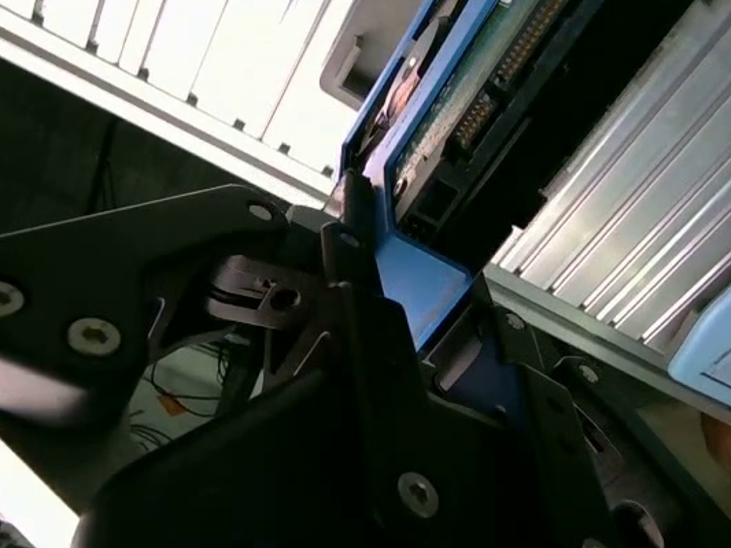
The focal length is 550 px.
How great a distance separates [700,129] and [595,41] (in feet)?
1.270

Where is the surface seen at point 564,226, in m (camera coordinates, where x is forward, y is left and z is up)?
(0.476, -0.174, 0.041)

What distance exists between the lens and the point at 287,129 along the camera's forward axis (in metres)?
0.433

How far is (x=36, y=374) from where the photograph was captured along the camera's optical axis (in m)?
0.064

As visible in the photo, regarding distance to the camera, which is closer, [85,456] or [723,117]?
[85,456]

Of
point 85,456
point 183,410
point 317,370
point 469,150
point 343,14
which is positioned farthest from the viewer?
point 183,410

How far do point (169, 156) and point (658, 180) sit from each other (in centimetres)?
110.7

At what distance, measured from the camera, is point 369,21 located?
15.07 inches

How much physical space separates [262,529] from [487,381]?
66 mm

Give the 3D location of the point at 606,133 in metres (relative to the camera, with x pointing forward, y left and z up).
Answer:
(0.431, -0.192, 0.112)

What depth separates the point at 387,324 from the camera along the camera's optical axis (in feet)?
0.311

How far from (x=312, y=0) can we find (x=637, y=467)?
37.3 centimetres

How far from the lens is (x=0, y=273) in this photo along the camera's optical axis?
0.072m

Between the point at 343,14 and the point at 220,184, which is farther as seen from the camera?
the point at 220,184

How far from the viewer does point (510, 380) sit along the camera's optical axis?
0.107 meters

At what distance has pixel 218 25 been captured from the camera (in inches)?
15.41

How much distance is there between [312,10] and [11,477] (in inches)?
15.15

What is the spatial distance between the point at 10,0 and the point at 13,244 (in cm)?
41.3

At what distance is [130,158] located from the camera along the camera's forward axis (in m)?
1.278

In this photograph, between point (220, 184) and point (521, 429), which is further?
point (220, 184)

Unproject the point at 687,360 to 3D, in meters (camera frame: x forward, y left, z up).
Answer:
(0.502, -0.299, -0.081)

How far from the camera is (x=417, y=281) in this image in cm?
13.9

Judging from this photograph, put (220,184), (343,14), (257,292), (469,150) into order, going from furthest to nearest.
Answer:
(220,184) > (343,14) > (469,150) > (257,292)
